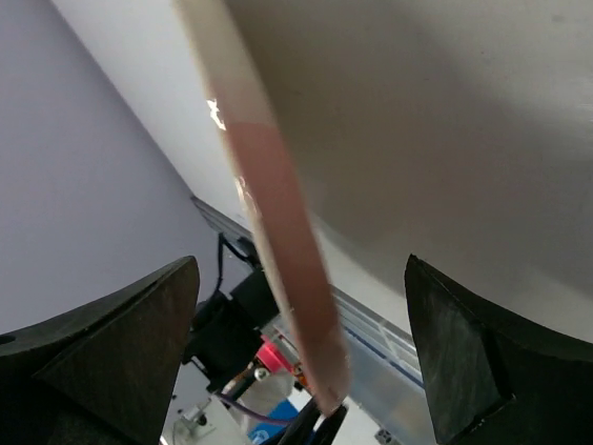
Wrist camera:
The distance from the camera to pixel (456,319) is 92 millimeters.
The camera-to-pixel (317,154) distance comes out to 231 millimeters.
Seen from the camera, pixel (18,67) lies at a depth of 584 millimeters.
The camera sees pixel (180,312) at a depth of 131 millimeters.
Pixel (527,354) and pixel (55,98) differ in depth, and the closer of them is pixel (527,354).
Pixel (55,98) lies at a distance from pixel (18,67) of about 56 millimeters.
